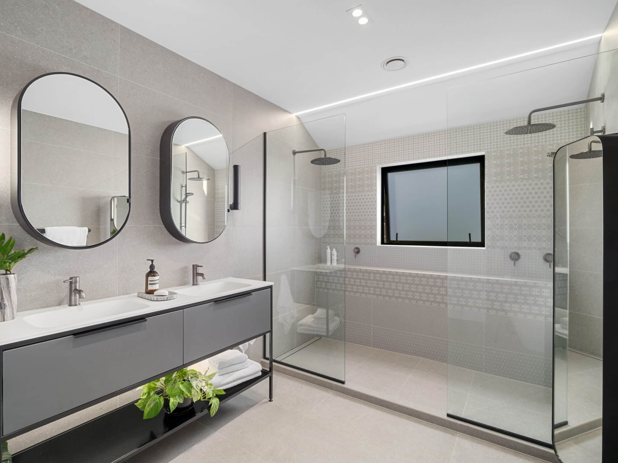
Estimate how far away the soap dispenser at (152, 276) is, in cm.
171.4
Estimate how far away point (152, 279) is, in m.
1.678
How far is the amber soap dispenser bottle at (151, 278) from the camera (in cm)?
171.4
